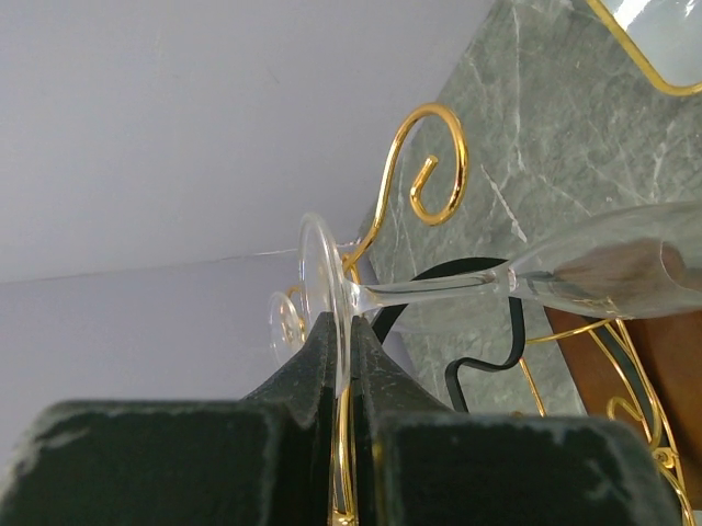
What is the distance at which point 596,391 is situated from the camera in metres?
0.375

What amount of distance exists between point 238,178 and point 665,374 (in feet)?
1.579

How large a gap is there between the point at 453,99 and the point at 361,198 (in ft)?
0.711

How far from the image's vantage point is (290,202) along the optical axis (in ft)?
2.035

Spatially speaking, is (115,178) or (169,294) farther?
(169,294)

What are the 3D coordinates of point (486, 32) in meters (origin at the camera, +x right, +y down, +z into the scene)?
(0.147, -0.252, 0.458)

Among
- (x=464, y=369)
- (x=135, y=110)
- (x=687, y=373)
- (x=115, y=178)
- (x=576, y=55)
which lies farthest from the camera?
(x=464, y=369)

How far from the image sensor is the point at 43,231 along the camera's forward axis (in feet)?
1.643

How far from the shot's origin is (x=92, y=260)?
1.869 ft

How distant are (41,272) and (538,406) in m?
0.625

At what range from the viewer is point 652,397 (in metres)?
0.319

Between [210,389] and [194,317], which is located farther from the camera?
[194,317]

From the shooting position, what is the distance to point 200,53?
1.291 feet

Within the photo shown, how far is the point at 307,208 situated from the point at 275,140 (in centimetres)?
15.1

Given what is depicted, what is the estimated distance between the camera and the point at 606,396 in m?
0.366

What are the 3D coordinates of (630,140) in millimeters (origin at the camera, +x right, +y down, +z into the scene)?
(225, -101, 341)

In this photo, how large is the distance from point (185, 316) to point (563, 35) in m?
0.552

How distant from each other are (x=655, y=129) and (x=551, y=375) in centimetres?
24.0

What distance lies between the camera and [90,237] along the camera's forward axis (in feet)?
1.757

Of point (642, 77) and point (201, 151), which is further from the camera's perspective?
point (201, 151)

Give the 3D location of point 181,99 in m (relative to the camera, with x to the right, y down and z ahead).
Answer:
(-0.168, -0.166, 0.425)

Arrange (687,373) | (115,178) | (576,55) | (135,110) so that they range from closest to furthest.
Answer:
(687,373)
(576,55)
(135,110)
(115,178)

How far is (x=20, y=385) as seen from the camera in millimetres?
492
